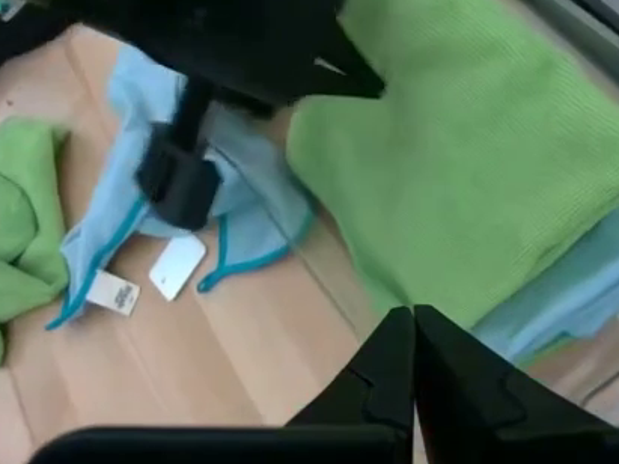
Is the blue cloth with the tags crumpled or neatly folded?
The blue cloth with the tags is crumpled.

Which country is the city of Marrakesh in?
Marrakesh is in Morocco.

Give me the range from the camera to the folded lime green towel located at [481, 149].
around 22.6 cm

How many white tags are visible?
There are two white tags visible.

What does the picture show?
Green and light blue cloths, some stacked and some lying loose, are on a light wood surface, with black gripper parts in the foreground.

